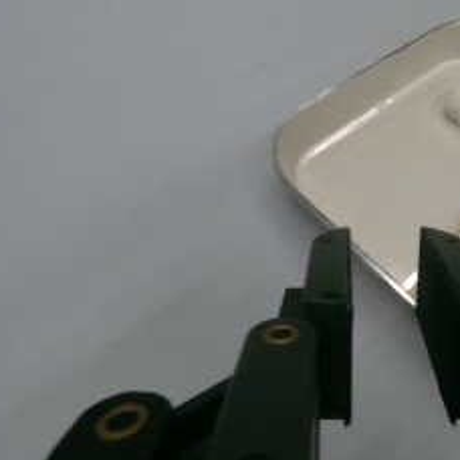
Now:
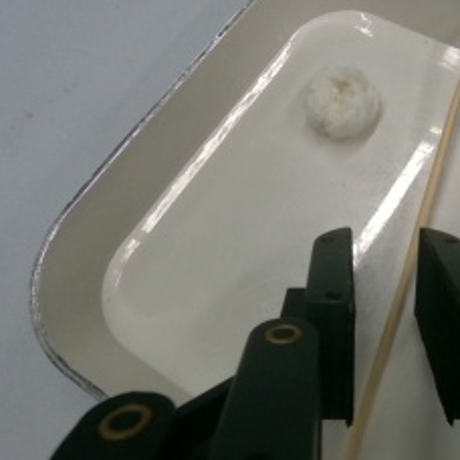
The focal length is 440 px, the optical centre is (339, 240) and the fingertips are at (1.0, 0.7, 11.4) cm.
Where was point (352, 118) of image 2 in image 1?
out of view
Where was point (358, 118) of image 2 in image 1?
out of view
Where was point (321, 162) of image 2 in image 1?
[446, 135]
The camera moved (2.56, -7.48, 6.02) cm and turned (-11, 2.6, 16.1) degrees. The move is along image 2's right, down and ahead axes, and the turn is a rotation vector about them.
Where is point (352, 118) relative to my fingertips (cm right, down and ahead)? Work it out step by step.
In image 1: out of view, so can't triangulate
Depth by eye: about 12.8 cm
Right of the camera = (x - centre x) * depth / focal length = (352 - 339) * 12.8 / 440 = 0.4 cm
Down from the camera = (y - centre y) * depth / focal length = (118 - 240) * 12.8 / 440 = -3.5 cm
From the fingertips = (right, down, depth) - fingertips = (0.4, -3.5, 12.8) - (1.0, 0.7, 11.4) = (-0.6, -4.2, 1.4) cm
Between the fingers? no
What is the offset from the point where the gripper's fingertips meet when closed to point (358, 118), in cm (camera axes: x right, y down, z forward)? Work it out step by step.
In image 1: out of view, so can't triangulate
Depth by eye: about 12.9 cm
Right of the camera = (x - centre x) * depth / focal length = (358 - 339) * 12.9 / 440 = 0.6 cm
Down from the camera = (y - centre y) * depth / focal length = (118 - 240) * 12.9 / 440 = -3.6 cm
From the fingertips = (right, down, depth) - fingertips = (0.6, -3.6, 12.9) - (1.0, 0.7, 11.4) = (-0.4, -4.3, 1.5) cm
Between the fingers? no
